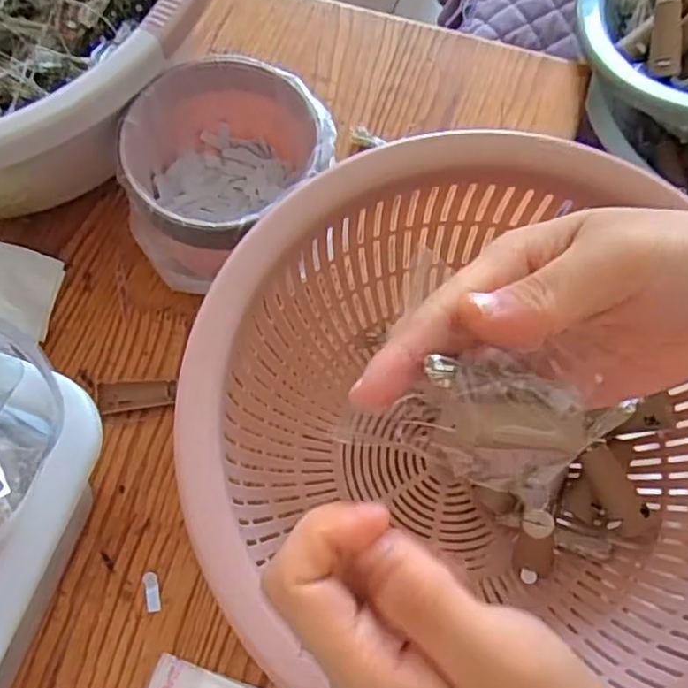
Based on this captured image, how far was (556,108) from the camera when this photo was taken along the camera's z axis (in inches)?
19.93

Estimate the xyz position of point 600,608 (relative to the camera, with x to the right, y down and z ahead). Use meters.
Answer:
(0.133, 0.138, 0.355)

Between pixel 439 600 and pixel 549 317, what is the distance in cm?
8.1

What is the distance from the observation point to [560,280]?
19.2cm

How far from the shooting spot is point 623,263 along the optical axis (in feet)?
0.631

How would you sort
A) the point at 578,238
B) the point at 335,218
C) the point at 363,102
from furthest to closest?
1. the point at 363,102
2. the point at 335,218
3. the point at 578,238

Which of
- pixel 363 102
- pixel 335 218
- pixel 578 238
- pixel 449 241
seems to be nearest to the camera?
pixel 578 238

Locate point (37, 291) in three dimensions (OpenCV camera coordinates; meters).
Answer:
(-0.196, -0.033, 0.421)

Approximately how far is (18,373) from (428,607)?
19.9 cm

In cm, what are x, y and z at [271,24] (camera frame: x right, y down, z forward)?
(-5.6, -24.0, 52.1)

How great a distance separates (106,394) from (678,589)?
1.081 feet

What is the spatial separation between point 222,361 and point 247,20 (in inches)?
12.92

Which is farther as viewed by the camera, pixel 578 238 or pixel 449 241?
pixel 449 241

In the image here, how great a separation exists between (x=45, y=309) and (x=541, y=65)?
38.9 centimetres

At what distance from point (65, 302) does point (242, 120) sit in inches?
6.55

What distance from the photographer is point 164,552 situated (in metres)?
0.379

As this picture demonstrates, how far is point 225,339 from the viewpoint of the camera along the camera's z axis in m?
0.306

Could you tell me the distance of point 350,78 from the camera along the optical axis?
1.652ft

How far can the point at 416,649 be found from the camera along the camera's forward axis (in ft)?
0.558

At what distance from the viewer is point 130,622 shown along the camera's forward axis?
14.32 inches

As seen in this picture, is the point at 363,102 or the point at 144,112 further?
the point at 363,102

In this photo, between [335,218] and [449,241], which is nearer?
[335,218]

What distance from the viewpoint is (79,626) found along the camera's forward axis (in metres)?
0.360
